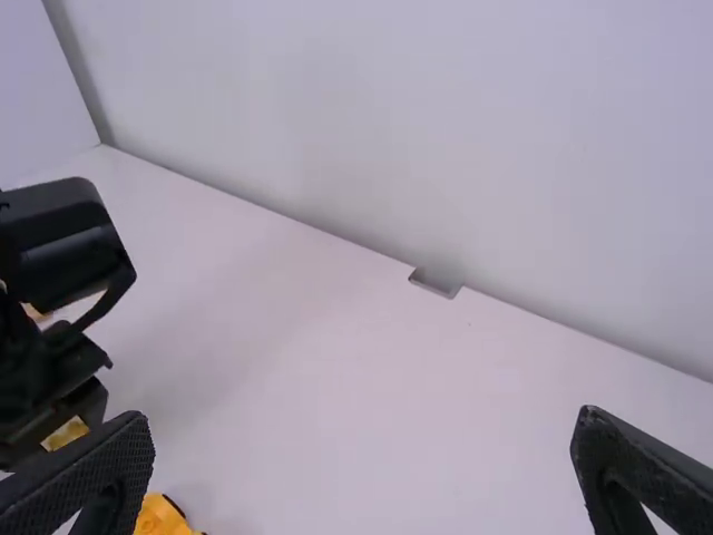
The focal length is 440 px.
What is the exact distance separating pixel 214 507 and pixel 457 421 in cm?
22.6

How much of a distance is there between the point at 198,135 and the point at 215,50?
0.16 meters

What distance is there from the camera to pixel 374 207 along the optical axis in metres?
0.60

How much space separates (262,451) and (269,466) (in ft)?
0.05

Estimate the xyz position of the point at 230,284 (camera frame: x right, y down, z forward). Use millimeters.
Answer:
(-164, 15, 560)

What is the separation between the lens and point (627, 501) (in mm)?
81

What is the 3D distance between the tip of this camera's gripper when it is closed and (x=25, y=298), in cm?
23.4

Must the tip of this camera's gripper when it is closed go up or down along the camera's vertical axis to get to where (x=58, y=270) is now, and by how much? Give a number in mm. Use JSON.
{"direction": "up", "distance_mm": 36}

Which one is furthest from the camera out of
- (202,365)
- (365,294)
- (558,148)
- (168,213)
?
(168,213)

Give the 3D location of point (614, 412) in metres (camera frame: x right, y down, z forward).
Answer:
(0.249, 0.136, 0.421)

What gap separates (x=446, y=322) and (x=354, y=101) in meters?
0.29

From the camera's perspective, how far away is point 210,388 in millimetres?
443

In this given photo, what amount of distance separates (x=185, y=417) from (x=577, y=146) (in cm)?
45.8

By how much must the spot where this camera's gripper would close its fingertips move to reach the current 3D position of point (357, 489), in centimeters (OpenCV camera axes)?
(-0.1, 14.8, 27.2)

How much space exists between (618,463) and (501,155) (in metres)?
0.43

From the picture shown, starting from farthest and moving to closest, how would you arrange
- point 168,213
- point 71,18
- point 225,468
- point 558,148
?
point 71,18
point 168,213
point 558,148
point 225,468

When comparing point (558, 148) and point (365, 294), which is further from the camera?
point (365, 294)

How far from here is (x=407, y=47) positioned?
0.46 meters

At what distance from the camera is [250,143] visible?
26.35 inches

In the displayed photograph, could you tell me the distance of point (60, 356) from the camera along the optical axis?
0.992ft

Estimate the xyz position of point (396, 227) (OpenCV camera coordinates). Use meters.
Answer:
(0.052, -0.062, 0.601)

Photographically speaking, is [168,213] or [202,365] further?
[168,213]

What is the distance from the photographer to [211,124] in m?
0.70

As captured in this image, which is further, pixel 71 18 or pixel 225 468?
pixel 71 18

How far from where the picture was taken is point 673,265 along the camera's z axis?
0.43 m

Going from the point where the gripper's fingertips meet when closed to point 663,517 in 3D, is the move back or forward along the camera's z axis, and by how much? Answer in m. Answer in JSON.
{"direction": "back", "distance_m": 0.027}

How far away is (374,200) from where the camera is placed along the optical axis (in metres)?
0.59
